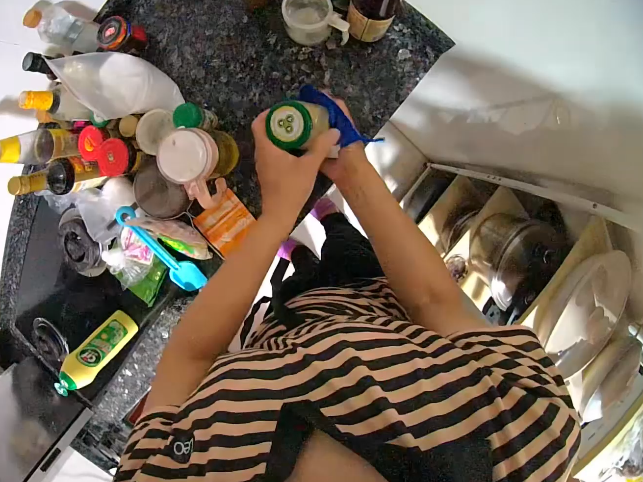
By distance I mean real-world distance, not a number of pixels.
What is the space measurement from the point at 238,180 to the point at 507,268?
0.599 metres

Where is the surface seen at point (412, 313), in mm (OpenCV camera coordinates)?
(130, 102, 403)

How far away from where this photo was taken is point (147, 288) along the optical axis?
551 mm

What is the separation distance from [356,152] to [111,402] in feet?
3.409

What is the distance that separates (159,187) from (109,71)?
24.1 cm

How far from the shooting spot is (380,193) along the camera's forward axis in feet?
1.378

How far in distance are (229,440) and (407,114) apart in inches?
53.81

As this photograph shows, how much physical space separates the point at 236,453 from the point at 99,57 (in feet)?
1.795

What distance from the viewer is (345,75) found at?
1.540ft

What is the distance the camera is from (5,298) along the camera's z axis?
586mm

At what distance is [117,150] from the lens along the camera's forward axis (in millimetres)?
388

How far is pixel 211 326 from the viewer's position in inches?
12.00

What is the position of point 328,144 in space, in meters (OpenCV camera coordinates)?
(0.011, -0.123, 0.373)

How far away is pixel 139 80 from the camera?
0.345 m

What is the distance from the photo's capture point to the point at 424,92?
1.250m

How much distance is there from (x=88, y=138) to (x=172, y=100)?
175 millimetres

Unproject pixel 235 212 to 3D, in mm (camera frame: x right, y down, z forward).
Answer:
(-156, -52, 532)

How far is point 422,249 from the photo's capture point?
0.399 m
